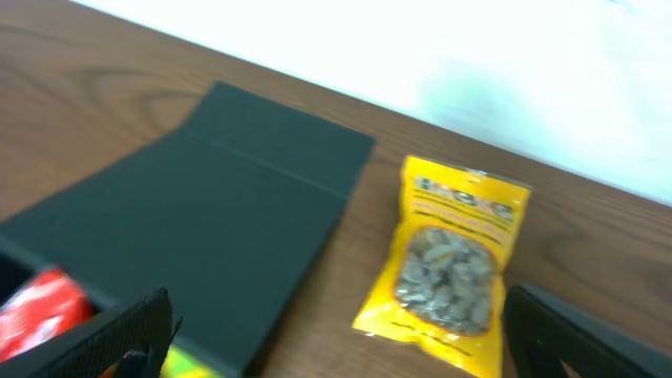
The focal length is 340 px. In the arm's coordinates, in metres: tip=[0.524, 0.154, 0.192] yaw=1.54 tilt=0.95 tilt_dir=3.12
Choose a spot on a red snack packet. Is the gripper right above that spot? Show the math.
Red snack packet: pixel (47, 308)
Going straight down, the gripper lands at: (333, 358)
Gap right in the image ≈ -0.176 m
Gap up in the image ≈ 0.021 m
Image right, in the arm's axes = (cos(yaw), sin(yaw)) = (cos(1.54), sin(1.54)) = (0.031, 1.000)
Image up, in the arm's axes = (-sin(yaw), cos(yaw)) = (-1.000, 0.031)
Move = gap right × image right + gap up × image up = -0.176 × (0.031, 1.000) + 0.021 × (-1.000, 0.031) = (-0.026, -0.175) m
New position = tip + move = (0.524, 0.154) + (-0.026, -0.175) = (0.498, -0.021) m
Length of the move = √((-0.026)² + (-0.175)²) = 0.177 m
Lined up (within 0.02 m)? 0.177 ≥ 0.02, so no
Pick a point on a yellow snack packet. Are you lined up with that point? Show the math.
Yellow snack packet: pixel (435, 302)
Going straight down, the gripper lands at: (333, 358)
Gap right in the image ≈ 0.078 m
Gap up in the image ≈ 0.038 m
Image right, in the arm's axes = (cos(yaw), sin(yaw)) = (cos(1.54), sin(1.54)) = (0.031, 1.000)
Image up, in the arm's axes = (-sin(yaw), cos(yaw)) = (-1.000, 0.031)
Move = gap right × image right + gap up × image up = 0.078 × (0.031, 1.000) + 0.038 × (-1.000, 0.031) = (-0.036, 0.079) m
New position = tip + move = (0.524, 0.154) + (-0.036, 0.079) = (0.488, 0.233) m
Length of the move = √((-0.036)² + 0.079²) = 0.087 m
Lined up (within 0.02 m)? 0.087 ≥ 0.02, so no
